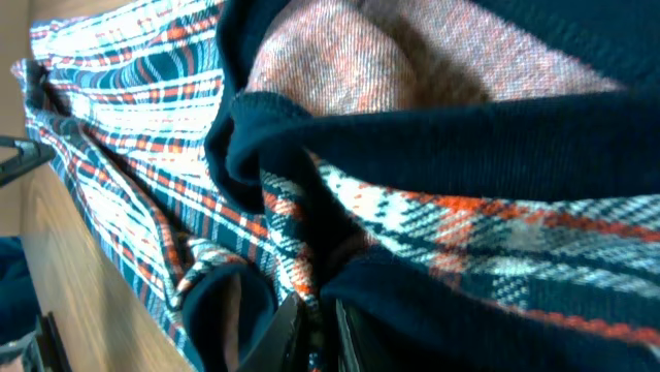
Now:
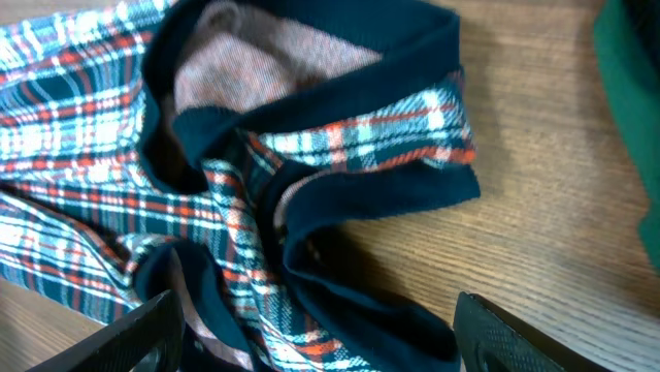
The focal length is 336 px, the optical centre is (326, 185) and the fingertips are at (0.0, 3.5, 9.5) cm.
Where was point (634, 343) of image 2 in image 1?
out of view
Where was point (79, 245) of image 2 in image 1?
[153, 237]
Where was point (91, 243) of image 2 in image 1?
[160, 239]
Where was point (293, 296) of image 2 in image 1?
out of view
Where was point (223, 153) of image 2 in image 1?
[293, 174]
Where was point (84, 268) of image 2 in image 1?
[153, 263]
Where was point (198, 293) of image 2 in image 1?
[249, 337]
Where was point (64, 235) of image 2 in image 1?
[144, 222]
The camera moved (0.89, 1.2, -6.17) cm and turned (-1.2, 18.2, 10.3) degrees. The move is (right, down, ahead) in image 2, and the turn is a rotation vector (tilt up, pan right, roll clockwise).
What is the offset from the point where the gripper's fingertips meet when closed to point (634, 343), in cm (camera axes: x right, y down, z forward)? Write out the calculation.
In image 1: out of view, so can't triangulate
Depth ≈ 13.3 cm
Right of the camera = (x − centre x) × depth / focal length = (634 − 326) × 13.3 / 336 = 12.2 cm
Down from the camera = (y − centre y) × depth / focal length = (343 − 185) × 13.3 / 336 = 6.3 cm
Offset = (right, down, depth) − fingertips = (12.2, 6.3, 13.3) − (0.0, 3.5, 9.5) = (12.2, 2.8, 3.8) cm
Between the fingers? no
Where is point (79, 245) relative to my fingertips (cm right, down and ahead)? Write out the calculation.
In image 1: (153, 237)
Lens distortion: small
Without the rotation = (153, 237) rotated by (1.2, -18.2, -10.3) degrees = (3, 291)
Shift in x = 3 − 79 = -76 px
Pixels from centre = 3 − 326 = -323 px
Depth = (focal length × move right − pixels from centre × move ahead) / shift = (336 × 0.89 − (-323) × (-6.17)) / (-76) = (299.04 − 1992.91) / (-76) = -1693.87 / (-76) = 22.3 cm
Right of the camera ≈ -16.6 cm
Down from the camera ≈ 4.0 cm
Offset = (right, down, depth) − fingertips = (-16.6, 4.0, 22.3) − (0.0, 3.5, 9.5) = (-16.6, 0.5, 12.8) cm
Between the fingers? no
